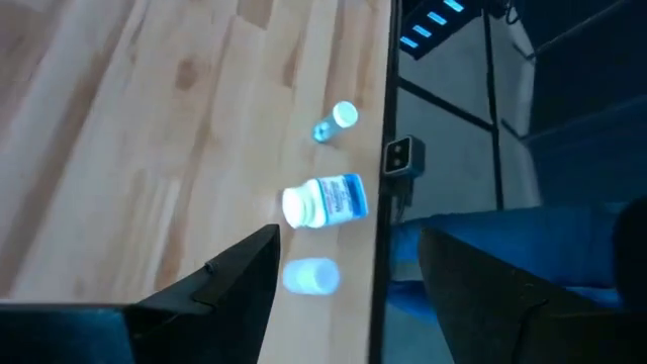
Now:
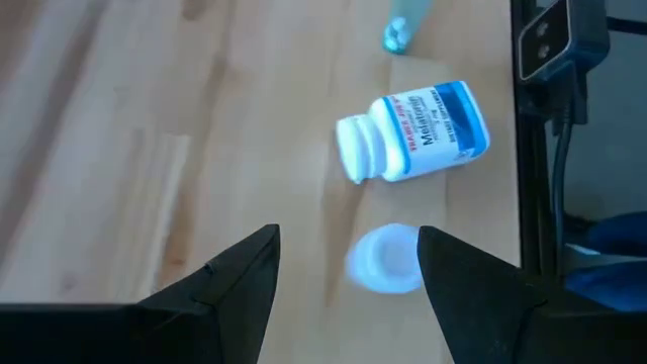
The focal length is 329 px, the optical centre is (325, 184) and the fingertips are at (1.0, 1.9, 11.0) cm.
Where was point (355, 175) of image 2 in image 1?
[295, 224]
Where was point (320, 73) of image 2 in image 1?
[273, 148]
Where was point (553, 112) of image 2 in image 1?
[397, 193]
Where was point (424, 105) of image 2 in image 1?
[338, 188]
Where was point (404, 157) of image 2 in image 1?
[326, 216]
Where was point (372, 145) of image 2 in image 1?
[308, 207]
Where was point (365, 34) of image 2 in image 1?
[302, 126]
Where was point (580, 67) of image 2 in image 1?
[412, 177]
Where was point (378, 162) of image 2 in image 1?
[310, 217]
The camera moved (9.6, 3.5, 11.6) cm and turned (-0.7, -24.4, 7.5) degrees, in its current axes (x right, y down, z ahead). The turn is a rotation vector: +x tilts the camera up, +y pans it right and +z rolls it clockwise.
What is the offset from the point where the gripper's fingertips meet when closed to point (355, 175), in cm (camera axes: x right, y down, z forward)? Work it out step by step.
Match in image 1: (295, 224)
Lens distortion: small
Corrected for the turn = (295, 224) rotated by (0.7, 24.4, -7.5) degrees = (445, 216)
Shift in x = 445 - 355 = 90 px
Pixels from centre = 445 - 325 = 120 px
Depth = (focal length × move right - pixels from centre × move ahead) / shift = (329 × 9.6 - 120 × 11.6) / 90 = (3158.4 - 1392) / 90 = 1766.4 / 90 = 19.6 cm
Right of the camera = (x - centre x) × depth / focal length = (355 - 325) × 19.6 / 329 = 1.8 cm
Down from the camera = (y - centre y) × depth / focal length = (175 - 184) × 19.6 / 329 = -0.5 cm
Offset = (right, down, depth) - fingertips = (1.8, -0.5, 19.6) - (1.0, 1.9, 11.0) = (0.8, -2.4, 8.6) cm
If I closed now, would that point be between the fingertips? no
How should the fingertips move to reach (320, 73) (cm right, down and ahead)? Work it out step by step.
Match in image 1: (273, 148)
Lens distortion: small
Corrected for the turn = (273, 148) rotated by (0.7, 24.4, -7.5) degrees = (411, 141)
Shift in x = 411 - 320 = 91 px
Pixels from centre = 411 - 325 = 86 px
Depth = (focal length × move right - pixels from centre × move ahead) / shift = (329 × 9.6 - 86 × 11.6) / 91 = (3158.4 - 997.6) / 91 = 2160.8 / 91 = 23.7 cm
Right of the camera = (x - centre x) × depth / focal length = (320 - 325) × 23.7 / 329 = -0.4 cm
Down from the camera = (y - centre y) × depth / focal length = (73 - 184) × 23.7 / 329 = -8.0 cm
Offset = (right, down, depth) - fingertips = (-0.4, -8.0, 23.7) - (1.0, 1.9, 11.0) = (-1.4, -9.9, 12.7) cm
If I closed now, would that point be between the fingertips? no
